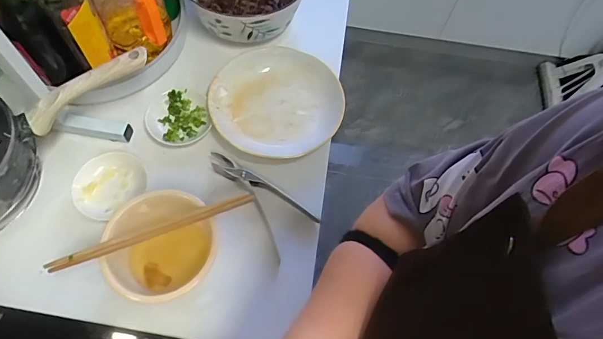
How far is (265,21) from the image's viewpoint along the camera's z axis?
2.021ft

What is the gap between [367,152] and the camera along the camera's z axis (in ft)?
5.16

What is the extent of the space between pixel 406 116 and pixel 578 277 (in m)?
1.51

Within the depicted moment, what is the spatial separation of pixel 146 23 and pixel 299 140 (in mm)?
273

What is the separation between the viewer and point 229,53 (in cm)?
67.9

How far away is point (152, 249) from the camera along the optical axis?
1.665ft

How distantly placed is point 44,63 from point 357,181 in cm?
106.5

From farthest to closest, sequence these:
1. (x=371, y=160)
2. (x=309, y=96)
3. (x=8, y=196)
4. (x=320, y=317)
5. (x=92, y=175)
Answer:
(x=371, y=160) > (x=309, y=96) > (x=92, y=175) > (x=8, y=196) > (x=320, y=317)

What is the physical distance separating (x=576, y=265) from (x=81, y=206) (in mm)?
528

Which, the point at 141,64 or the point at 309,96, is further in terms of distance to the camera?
the point at 309,96

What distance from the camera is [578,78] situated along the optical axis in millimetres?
1665

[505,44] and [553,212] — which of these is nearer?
[553,212]

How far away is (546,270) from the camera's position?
0.721ft

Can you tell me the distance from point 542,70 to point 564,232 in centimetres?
183.9

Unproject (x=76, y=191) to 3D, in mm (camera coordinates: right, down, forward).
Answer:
(-291, 28, 523)

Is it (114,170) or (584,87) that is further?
(584,87)

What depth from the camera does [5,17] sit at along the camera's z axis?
18.73 inches

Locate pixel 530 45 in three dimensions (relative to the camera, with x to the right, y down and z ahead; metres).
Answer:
(0.967, -0.523, 1.754)

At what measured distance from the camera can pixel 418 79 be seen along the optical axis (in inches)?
67.02

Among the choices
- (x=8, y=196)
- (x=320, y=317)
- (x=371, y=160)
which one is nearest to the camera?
(x=320, y=317)

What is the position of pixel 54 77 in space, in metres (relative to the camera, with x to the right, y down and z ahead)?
(-0.346, -0.128, 0.566)

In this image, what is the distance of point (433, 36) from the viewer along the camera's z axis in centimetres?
172.5

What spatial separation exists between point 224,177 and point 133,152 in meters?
0.14
